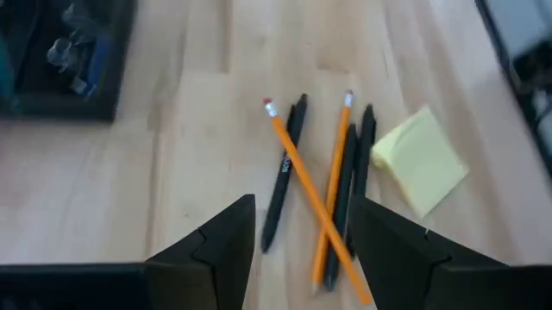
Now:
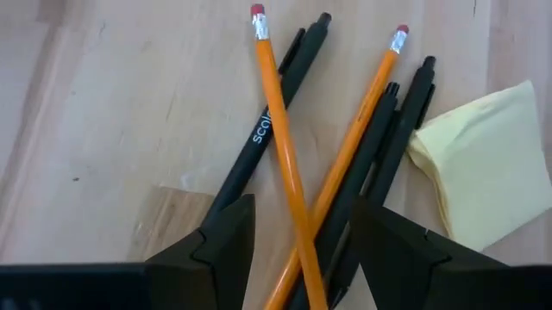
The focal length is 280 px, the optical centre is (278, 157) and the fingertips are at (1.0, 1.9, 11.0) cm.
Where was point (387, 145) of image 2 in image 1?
[358, 158]
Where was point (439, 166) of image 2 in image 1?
[391, 164]
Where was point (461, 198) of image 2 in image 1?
[409, 180]
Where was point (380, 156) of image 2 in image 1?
[356, 165]
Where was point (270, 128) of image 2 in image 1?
[290, 162]
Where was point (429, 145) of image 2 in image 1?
[381, 153]
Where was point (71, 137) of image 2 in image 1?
[179, 191]
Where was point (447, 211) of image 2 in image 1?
[404, 190]
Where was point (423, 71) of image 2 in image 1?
[367, 112]
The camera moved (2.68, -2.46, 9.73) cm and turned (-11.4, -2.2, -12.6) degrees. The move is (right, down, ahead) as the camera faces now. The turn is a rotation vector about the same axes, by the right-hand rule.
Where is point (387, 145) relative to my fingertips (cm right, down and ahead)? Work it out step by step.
Match in image 1: (358, 158)
Lens distortion: small
With the camera's turn undone = (358, 158) rotated by (11.4, 2.2, 12.6) degrees = (375, 121)
Shift in y = 121 - 145 = -24 px
Pixels from centre = 121 - 157 = -36 px
Depth = (focal length * move down - pixels from centre * move ahead) / shift = (280 * (-2.46) - (-36) * 9.73) / (-24) = (-688.8 - (-350.28)) / (-24) = -338.52 / (-24) = 14.1 cm
Right of the camera = (x - centre x) * depth / focal length = (387 - 278) * 14.1 / 280 = 5.5 cm
Down from the camera = (y - centre y) * depth / focal length = (145 - 157) * 14.1 / 280 = -0.6 cm
From the fingertips = (right, down, depth) - fingertips = (5.5, -0.6, 14.1) - (1.0, 1.9, 11.0) = (4.5, -2.5, 3.1) cm
Would closing now pinch that exact spot? no
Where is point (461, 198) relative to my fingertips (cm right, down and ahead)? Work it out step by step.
Match in image 1: (409, 180)
Lens distortion: small
With the camera's turn undone = (409, 180) rotated by (11.4, 2.2, 12.6) degrees = (419, 154)
Shift in y = 154 - 198 = -44 px
Pixels from centre = 154 - 157 = -3 px
Depth = (focal length * move down - pixels from centre * move ahead) / shift = (280 * (-2.46) - (-3) * 9.73) / (-44) = (-688.8 - (-29.19)) / (-44) = -659.61 / (-44) = 15.0 cm
Right of the camera = (x - centre x) * depth / focal length = (461 - 278) * 15.0 / 280 = 9.8 cm
Down from the camera = (y - centre y) * depth / focal length = (198 - 157) * 15.0 / 280 = 2.2 cm
From the fingertips = (right, down, depth) - fingertips = (9.8, 2.2, 15.0) - (1.0, 1.9, 11.0) = (8.8, 0.3, 4.0) cm
Would closing now pinch that exact spot? no
